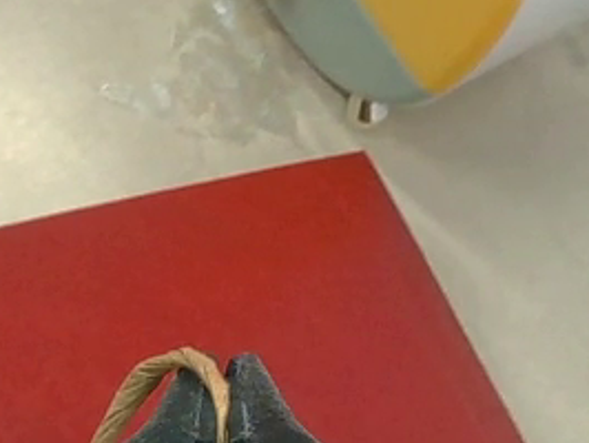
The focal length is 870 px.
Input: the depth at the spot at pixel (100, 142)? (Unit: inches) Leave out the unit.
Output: 19.2
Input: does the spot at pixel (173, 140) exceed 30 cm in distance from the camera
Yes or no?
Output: Yes
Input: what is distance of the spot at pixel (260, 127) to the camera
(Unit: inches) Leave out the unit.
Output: 20.3
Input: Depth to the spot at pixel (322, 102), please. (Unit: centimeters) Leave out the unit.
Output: 53.4
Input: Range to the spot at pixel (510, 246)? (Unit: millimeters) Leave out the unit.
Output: 532
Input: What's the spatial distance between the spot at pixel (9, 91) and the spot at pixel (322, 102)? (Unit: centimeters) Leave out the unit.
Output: 18.3
